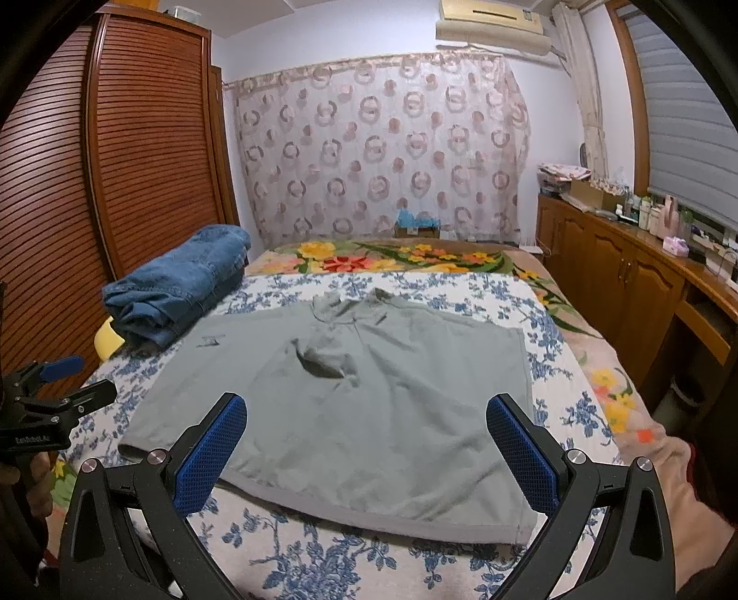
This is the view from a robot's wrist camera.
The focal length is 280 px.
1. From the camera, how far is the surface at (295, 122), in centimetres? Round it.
182 cm
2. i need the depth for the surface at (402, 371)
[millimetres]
261 mm
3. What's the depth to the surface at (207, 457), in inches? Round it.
3 in
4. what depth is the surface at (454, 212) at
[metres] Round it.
2.00 m
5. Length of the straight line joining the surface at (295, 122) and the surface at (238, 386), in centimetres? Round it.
226 cm
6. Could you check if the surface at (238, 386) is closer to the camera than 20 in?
yep
